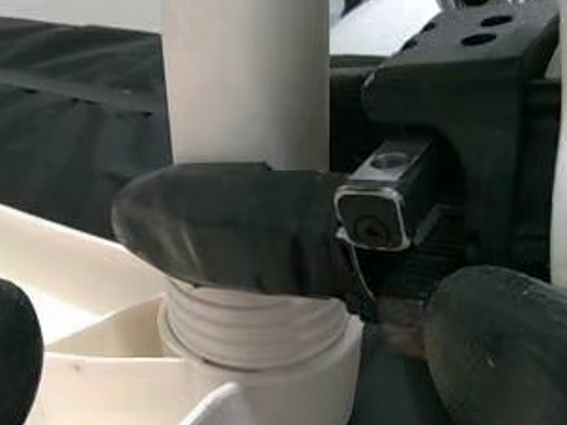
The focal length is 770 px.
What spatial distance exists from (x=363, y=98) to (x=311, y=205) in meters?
0.019

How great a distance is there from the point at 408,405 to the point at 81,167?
0.172m

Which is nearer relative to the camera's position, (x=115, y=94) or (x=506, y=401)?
(x=506, y=401)

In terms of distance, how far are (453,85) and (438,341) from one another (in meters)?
0.040

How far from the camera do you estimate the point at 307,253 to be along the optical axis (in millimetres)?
128

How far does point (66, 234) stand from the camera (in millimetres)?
208

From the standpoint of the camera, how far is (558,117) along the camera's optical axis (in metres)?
0.115

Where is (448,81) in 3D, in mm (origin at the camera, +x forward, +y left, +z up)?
(119, -24, 19)

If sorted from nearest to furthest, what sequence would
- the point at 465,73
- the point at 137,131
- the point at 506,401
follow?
the point at 506,401, the point at 465,73, the point at 137,131

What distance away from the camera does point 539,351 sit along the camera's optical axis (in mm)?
78

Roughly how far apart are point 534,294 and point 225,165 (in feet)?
0.237

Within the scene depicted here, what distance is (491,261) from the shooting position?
12.3cm

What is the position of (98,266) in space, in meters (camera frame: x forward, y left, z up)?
(0.205, 0.051, -0.015)

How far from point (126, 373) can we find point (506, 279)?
107 mm

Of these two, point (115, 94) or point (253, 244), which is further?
point (115, 94)

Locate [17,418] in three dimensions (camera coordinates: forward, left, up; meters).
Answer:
(0.087, 0.032, -0.025)

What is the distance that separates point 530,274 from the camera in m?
0.120

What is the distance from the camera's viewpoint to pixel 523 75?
0.114 metres

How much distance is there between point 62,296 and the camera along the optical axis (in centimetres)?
21.2

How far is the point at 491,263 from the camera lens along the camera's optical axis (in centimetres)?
12.3

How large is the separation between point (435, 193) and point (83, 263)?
11.7cm

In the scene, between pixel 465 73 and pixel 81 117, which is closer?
pixel 465 73

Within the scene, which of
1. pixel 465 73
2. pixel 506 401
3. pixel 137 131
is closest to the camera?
pixel 506 401
